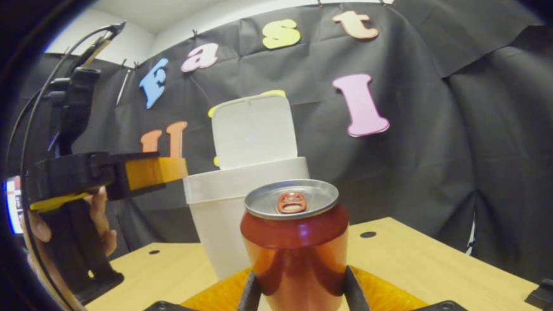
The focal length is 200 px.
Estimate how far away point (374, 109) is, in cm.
71.4
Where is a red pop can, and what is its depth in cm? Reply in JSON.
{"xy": [294, 224], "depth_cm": 9.5}
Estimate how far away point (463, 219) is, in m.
0.701
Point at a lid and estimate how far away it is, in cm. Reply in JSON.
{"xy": [294, 199], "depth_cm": 11.0}
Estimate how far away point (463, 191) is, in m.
0.693
